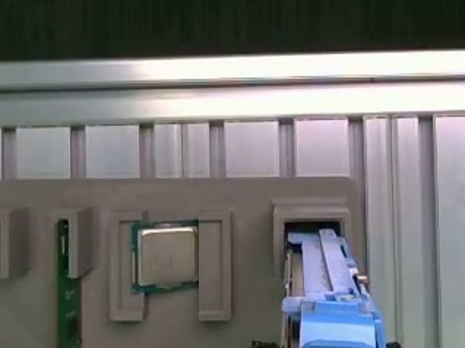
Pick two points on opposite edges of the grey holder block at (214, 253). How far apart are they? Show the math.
True span ≈ 5.9 cm
Opposite edges: (214, 211), (214, 320)
Span in the image = 320 - 211 = 109 px
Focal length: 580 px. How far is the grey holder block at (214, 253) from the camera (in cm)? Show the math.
Depth = focal length · true span / span in the image = 580 · 5.9 / 109 = 31.4 cm
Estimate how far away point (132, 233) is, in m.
0.31
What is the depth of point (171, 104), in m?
0.33
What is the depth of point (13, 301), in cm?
31.6
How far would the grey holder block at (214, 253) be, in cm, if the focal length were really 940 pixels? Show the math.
Depth = focal length · true span / span in the image = 940 · 5.9 / 109 = 50.9 cm
